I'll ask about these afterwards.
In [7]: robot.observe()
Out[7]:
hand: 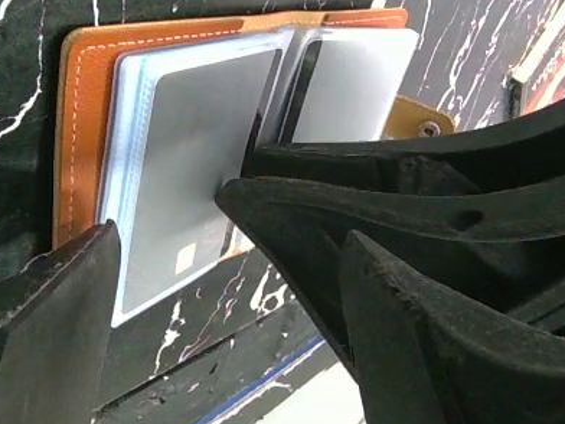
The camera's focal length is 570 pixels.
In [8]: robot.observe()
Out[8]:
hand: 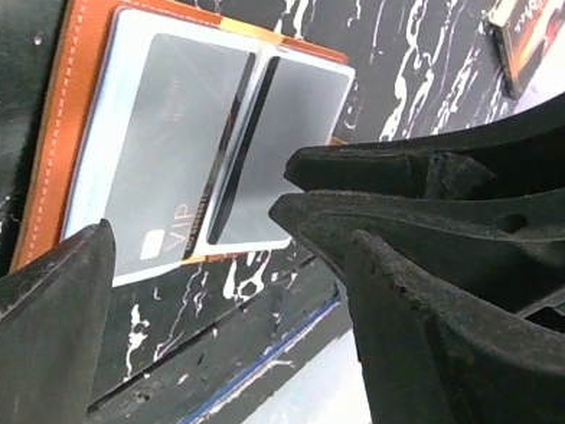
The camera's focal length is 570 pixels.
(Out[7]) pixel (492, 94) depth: 45.3 cm
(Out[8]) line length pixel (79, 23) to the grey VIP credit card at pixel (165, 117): 4.3 cm
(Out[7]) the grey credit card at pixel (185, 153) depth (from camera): 16.4 cm
